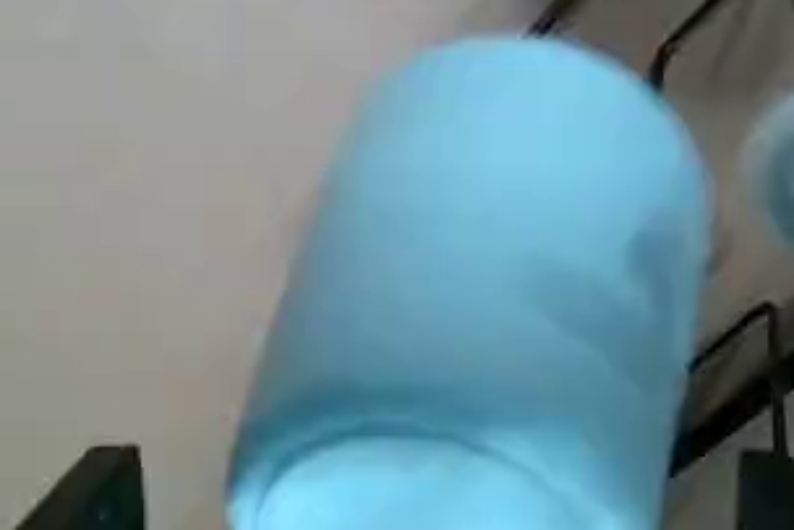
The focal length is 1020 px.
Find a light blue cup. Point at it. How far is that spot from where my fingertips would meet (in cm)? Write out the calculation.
Where the fingertips would meet: at (447, 466), depth ≈ 15.6 cm
Light blue cup: at (471, 356), depth ≈ 12.6 cm
Ahead = object depth - fingertip depth = 12.6 - 15.6 = -3.0 cm
Right of the fingertips ≈ 0.5 cm
Down from the fingertips ≈ -2.3 cm
Total distance = √(ahead² + right² + down²) = √((-3.0)² + 0.5² + (-2.3)²) = 3.8 cm
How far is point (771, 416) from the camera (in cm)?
32.0
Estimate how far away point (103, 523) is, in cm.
12.6
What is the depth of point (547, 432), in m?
0.123
